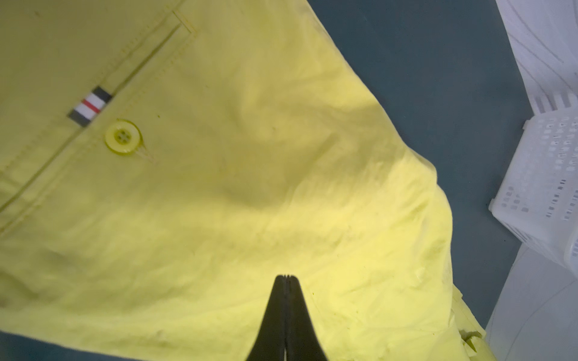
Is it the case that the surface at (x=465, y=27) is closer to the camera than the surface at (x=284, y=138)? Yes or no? no
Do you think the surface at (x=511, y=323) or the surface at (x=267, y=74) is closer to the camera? surface at (x=267, y=74)
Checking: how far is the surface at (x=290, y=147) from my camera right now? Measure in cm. 15.6
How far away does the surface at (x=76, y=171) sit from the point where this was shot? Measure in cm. 11.4
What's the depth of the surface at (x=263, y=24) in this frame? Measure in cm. 14.0
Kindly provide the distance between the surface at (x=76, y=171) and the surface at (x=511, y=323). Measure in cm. 91.0
